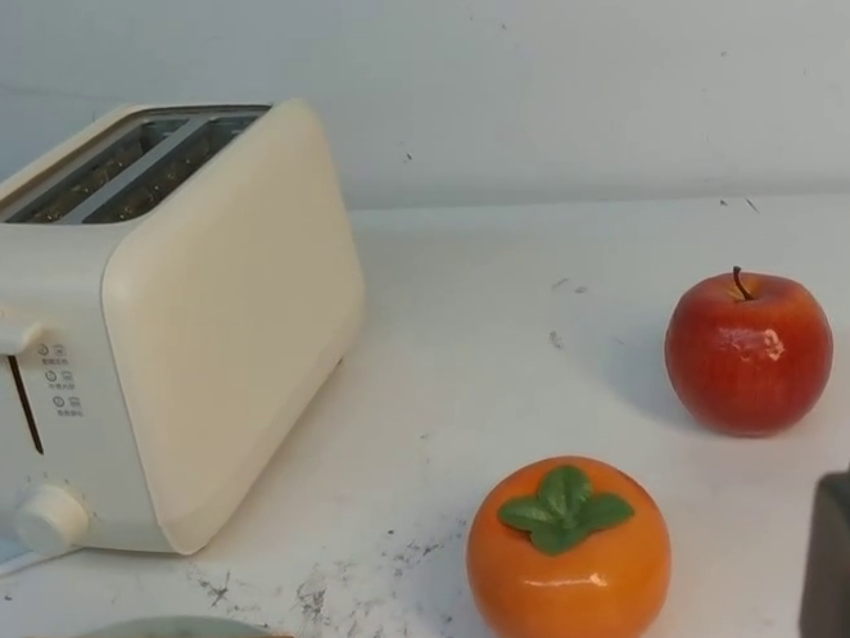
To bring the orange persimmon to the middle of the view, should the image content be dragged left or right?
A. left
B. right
A

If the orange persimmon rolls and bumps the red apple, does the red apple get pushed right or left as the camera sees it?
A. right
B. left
A

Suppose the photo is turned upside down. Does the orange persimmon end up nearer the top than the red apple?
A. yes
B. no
A

